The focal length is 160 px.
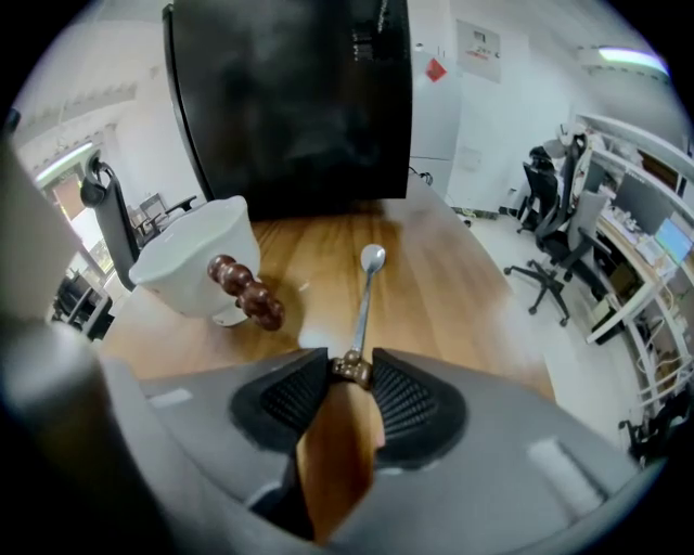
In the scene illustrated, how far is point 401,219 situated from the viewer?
237 mm

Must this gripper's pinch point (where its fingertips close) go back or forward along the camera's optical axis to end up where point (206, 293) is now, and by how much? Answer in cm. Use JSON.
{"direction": "back", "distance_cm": 2.4}

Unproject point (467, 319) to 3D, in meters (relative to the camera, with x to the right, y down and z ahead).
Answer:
(0.099, 0.040, 0.116)

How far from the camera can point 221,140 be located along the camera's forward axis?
0.168m

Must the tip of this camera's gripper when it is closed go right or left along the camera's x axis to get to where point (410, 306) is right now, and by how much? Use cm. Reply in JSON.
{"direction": "right", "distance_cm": 5.9}

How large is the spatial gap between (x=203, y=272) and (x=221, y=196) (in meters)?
0.263

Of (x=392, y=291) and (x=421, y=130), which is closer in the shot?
(x=392, y=291)

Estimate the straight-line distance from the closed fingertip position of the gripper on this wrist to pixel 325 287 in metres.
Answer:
0.063

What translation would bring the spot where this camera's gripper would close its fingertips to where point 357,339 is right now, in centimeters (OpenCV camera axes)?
(1.3, -0.2, 1.0)

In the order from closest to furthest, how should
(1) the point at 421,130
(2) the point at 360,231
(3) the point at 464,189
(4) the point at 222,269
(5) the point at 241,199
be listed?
1. (4) the point at 222,269
2. (5) the point at 241,199
3. (2) the point at 360,231
4. (1) the point at 421,130
5. (3) the point at 464,189

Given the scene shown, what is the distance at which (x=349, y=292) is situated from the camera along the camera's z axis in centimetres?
14.9

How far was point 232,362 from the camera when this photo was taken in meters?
0.107

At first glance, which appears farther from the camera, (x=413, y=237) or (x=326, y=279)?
(x=413, y=237)

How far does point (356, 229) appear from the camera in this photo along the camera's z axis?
0.226 metres

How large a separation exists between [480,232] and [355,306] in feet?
6.582

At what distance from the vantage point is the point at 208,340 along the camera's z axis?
119 mm

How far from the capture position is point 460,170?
136.2 centimetres

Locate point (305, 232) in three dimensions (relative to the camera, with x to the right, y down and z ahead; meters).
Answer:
(-0.065, -0.057, 0.233)

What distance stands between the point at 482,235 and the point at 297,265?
1958 mm

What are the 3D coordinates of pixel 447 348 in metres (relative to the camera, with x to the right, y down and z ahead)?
(0.072, 0.057, 0.103)

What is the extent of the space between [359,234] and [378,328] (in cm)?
13.3

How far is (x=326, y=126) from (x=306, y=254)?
0.555ft

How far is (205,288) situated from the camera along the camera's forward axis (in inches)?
3.14

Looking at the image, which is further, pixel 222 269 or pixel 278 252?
pixel 278 252

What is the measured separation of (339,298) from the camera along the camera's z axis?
0.476ft

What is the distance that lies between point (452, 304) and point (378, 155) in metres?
0.202

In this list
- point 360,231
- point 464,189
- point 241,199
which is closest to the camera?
point 241,199
